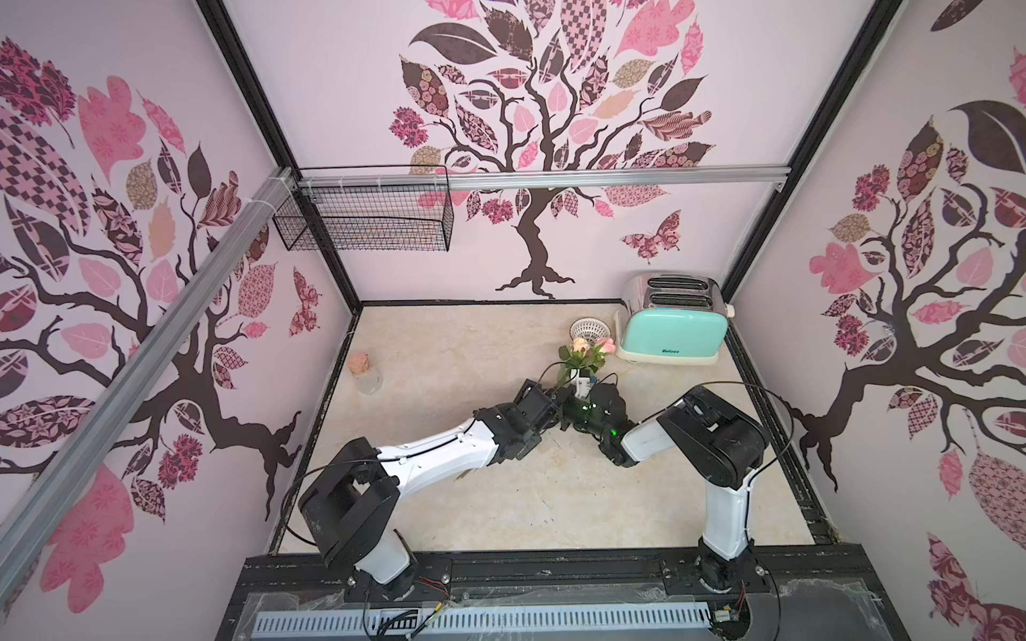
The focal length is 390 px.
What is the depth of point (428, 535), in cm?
80.8
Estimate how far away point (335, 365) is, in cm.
114.3
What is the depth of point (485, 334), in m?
1.15
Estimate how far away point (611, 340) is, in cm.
100.1
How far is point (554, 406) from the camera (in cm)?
68.0
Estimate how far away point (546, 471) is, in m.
0.89
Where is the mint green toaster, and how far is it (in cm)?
(670, 326), 99.8 cm
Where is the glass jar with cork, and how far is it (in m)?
(368, 380), 0.991 m
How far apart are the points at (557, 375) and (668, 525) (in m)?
0.40
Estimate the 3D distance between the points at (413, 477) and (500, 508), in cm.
42.7
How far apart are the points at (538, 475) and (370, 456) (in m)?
0.50
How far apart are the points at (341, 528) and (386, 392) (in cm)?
62.9
